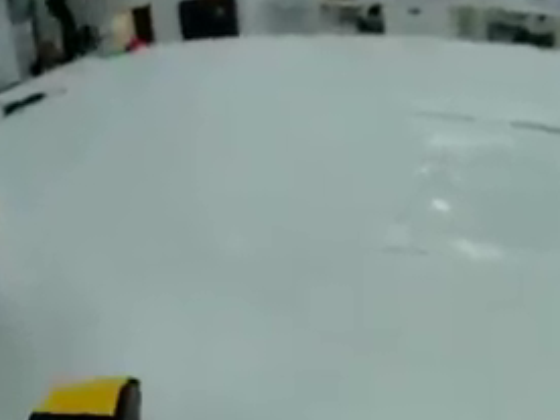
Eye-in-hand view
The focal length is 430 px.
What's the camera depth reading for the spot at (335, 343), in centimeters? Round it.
About 25 cm.
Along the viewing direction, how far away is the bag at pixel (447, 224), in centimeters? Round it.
About 33 cm.
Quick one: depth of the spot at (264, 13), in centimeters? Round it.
About 267 cm.
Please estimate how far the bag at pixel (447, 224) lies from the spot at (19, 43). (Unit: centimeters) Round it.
About 491 cm.
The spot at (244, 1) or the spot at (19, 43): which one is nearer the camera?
The spot at (244, 1).
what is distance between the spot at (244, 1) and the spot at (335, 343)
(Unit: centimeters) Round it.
About 270 cm.
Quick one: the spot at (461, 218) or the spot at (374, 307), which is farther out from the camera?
The spot at (461, 218).
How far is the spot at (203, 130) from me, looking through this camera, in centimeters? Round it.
About 59 cm.
